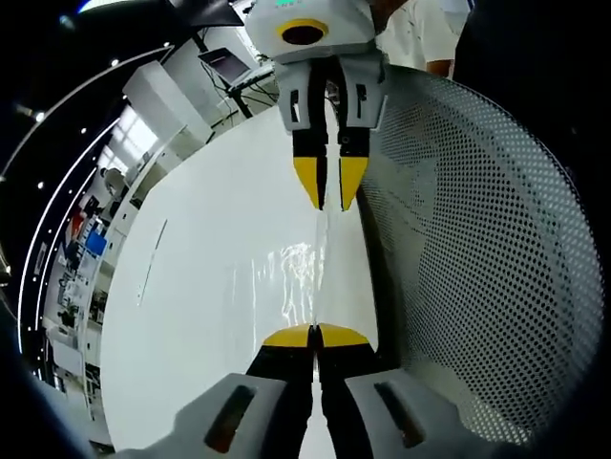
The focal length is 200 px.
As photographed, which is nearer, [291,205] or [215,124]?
[291,205]

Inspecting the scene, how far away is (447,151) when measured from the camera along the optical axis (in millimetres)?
126

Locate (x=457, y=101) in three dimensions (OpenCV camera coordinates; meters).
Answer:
(0.112, -0.098, 0.099)

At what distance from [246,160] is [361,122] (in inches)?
16.76

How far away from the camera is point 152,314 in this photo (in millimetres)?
335

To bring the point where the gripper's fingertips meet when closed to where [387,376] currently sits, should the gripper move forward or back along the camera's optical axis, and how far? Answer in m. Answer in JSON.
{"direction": "back", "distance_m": 0.069}

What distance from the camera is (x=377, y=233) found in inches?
9.81

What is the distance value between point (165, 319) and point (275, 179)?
0.37 m

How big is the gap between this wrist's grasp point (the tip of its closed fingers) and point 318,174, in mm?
103

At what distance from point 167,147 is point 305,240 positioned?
3.33m

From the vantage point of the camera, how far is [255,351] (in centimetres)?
21.1

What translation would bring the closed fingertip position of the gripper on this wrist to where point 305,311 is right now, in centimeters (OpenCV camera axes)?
(-0.4, 4.1, 9.5)

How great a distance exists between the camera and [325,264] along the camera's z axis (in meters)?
0.24

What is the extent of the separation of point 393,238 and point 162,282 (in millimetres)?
487

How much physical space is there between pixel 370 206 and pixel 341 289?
120 millimetres

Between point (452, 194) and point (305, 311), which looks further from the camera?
point (305, 311)

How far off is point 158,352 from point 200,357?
16.1 cm

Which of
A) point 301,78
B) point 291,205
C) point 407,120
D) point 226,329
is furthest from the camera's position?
point 291,205

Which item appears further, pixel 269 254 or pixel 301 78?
pixel 269 254

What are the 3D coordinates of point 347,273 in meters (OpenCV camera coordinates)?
(0.042, 0.049, 0.223)

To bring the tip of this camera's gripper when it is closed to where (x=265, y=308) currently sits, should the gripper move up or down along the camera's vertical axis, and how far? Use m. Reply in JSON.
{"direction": "down", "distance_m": 0.048}

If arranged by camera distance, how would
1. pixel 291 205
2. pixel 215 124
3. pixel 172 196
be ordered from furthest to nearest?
pixel 215 124 > pixel 172 196 > pixel 291 205

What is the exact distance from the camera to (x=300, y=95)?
0.425 feet

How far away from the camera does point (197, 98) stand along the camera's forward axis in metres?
3.40

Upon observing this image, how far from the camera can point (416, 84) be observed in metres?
0.13

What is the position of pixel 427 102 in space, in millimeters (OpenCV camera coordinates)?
(102, -113, 130)

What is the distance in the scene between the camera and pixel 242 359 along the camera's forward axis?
21.1 centimetres
